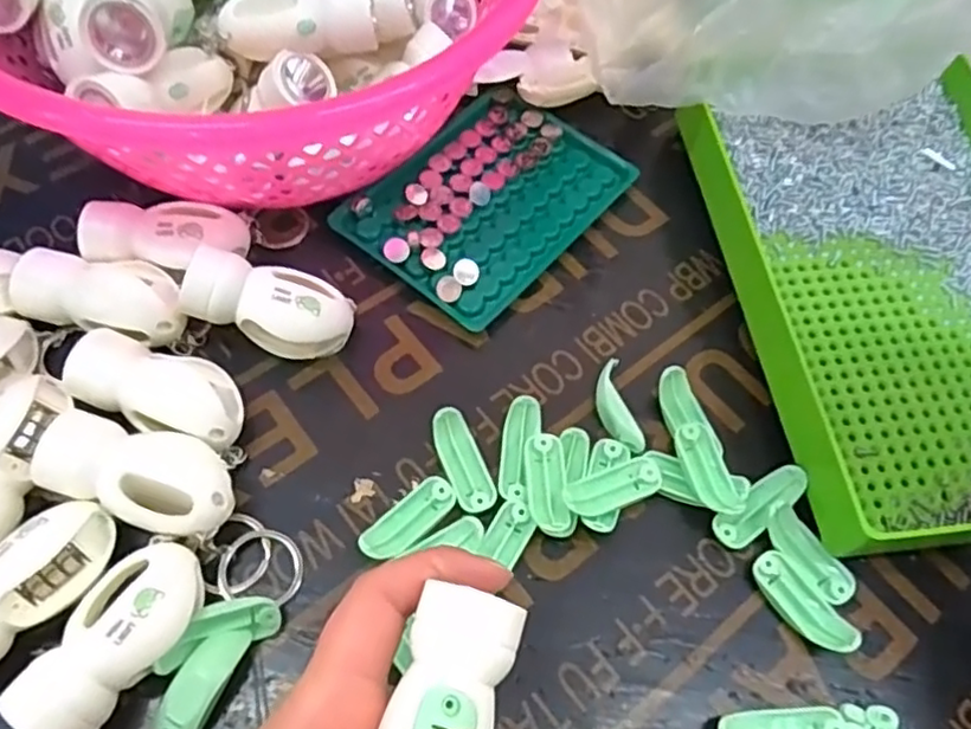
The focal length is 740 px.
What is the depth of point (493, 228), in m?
0.35
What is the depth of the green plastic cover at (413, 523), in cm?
27.8
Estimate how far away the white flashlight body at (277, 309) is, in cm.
30.3
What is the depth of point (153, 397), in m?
0.27
